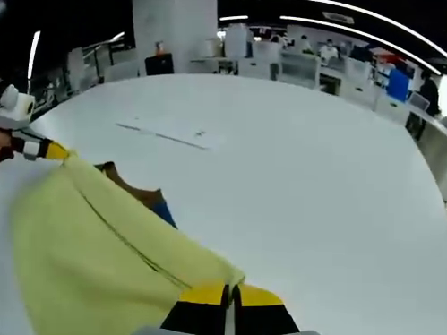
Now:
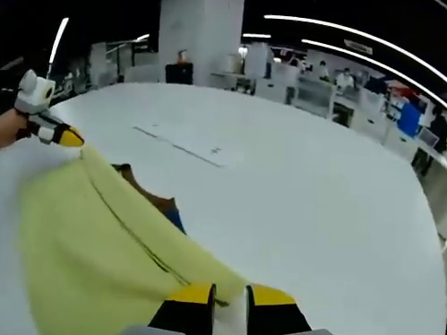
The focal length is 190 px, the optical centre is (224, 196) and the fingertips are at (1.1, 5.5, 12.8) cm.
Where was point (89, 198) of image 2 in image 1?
[77, 207]
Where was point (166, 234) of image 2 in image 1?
[154, 230]
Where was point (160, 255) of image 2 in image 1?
[149, 255]
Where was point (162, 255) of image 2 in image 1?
[151, 254]
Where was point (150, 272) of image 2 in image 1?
[141, 274]
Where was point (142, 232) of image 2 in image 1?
[130, 233]
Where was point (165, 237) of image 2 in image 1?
[153, 234]
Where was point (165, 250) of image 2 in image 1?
[154, 248]
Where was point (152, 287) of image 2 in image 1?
[145, 289]
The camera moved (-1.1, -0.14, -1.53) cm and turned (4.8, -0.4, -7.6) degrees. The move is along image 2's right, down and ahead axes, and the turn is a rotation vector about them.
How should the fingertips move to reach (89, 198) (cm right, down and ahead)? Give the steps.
Same point in image 1: (77, 207)
Lens distortion: too large to triangulate
Depth by eye ≈ 20.7 cm
Right of the camera ≈ -18.1 cm
Down from the camera ≈ 0.3 cm
Offset = (right, down, depth) - fingertips = (-18.1, 0.3, 20.7) - (1.1, 5.5, 12.8) = (-19.2, -5.2, 7.9) cm
Between the fingers? no
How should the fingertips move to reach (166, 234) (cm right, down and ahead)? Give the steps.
Same point in image 1: (154, 230)
Lens distortion: too large to triangulate
Depth by eye ≈ 17.7 cm
Right of the camera ≈ -5.7 cm
Down from the camera ≈ 3.7 cm
Offset = (right, down, depth) - fingertips = (-5.7, 3.7, 17.7) - (1.1, 5.5, 12.8) = (-6.8, -1.8, 4.9) cm
Between the fingers? no
